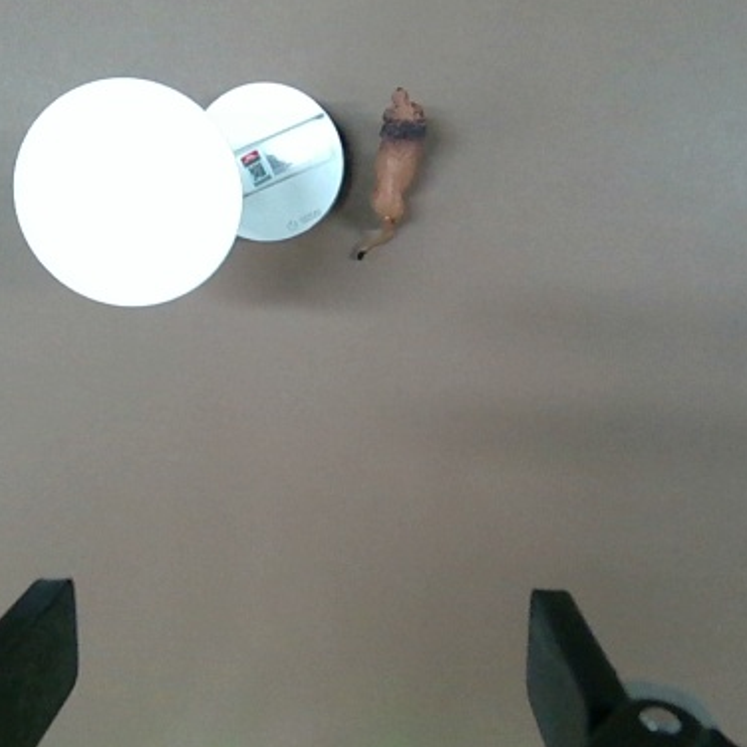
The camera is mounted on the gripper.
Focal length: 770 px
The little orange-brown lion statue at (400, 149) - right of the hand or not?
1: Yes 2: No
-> 1
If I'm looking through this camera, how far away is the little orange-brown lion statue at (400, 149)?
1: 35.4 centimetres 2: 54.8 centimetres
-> 2
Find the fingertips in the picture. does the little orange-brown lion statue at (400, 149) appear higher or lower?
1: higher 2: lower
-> 1
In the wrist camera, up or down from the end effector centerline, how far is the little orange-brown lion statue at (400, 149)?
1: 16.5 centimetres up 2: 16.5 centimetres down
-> 1
